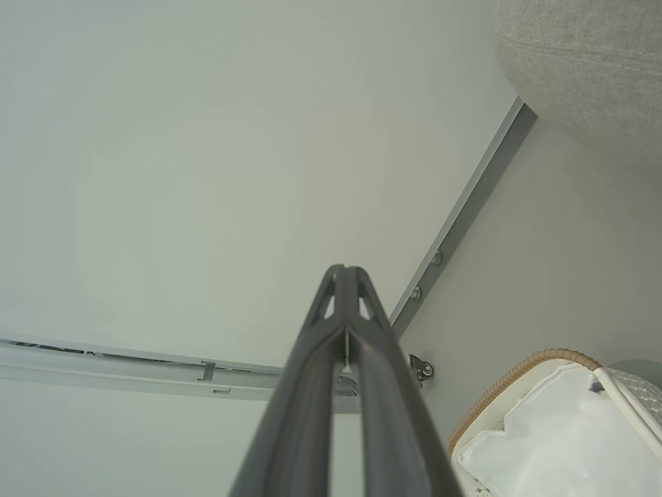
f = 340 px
camera depth of the basket near 583,428: 15in
the point at 309,137 depth (from camera): 23in
viewer distance to the point at 250,228: 26in
z offset the point at 94,413 from the point at 233,55: 5in
the point at 201,148 range from camera: 22in
straight-line distance the basket near 583,428 to the point at 309,137: 22in
depth to the point at 71,480: 21in
